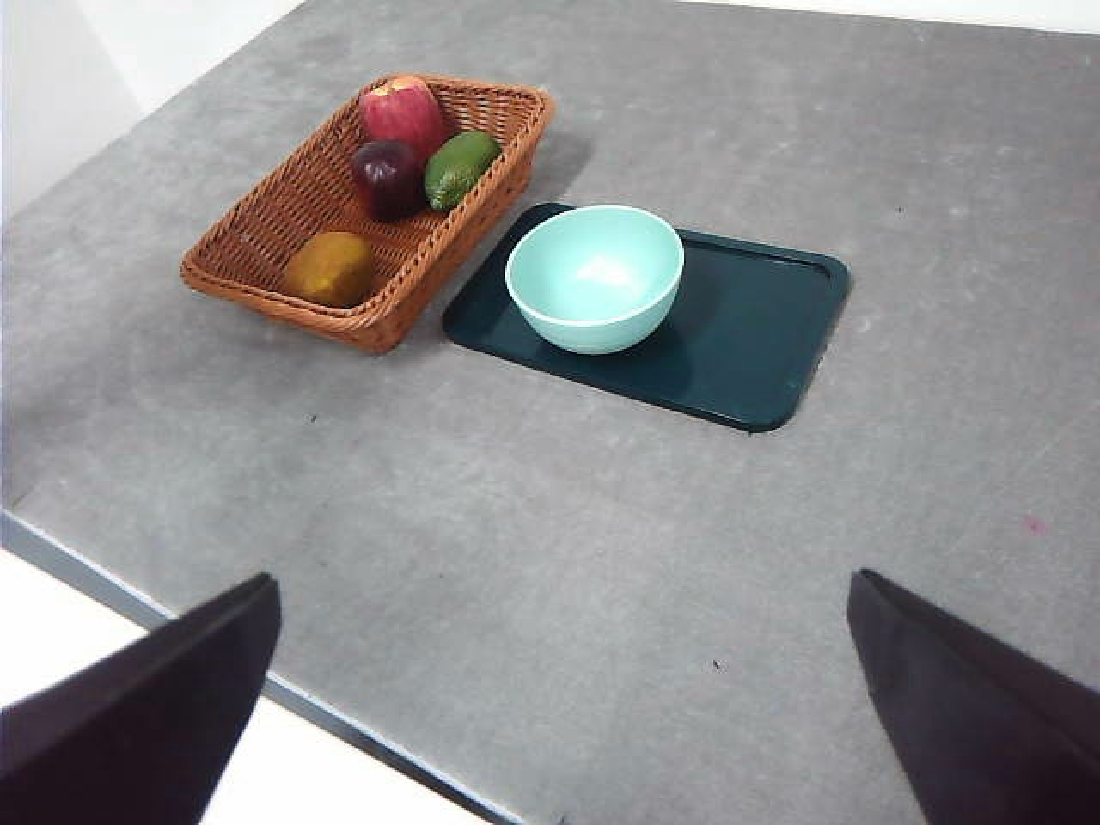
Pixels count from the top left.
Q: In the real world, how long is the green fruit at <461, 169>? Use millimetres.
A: The longest side of the green fruit at <461, 169> is approximately 75 mm.
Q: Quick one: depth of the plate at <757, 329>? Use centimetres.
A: Along the camera's viewing axis, the plate at <757, 329> is 53.5 cm out.
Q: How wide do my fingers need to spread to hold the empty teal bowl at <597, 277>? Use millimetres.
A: The span of the empty teal bowl at <597, 277> from edge to edge is 120 mm.
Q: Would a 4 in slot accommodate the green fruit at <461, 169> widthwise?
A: Yes
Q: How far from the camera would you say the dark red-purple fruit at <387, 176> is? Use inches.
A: The camera sees the dark red-purple fruit at <387, 176> at a depth of 24.5 in.
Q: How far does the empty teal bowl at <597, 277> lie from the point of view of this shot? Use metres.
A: Relative to the camera, the empty teal bowl at <597, 277> sits at a depth of 0.567 m.
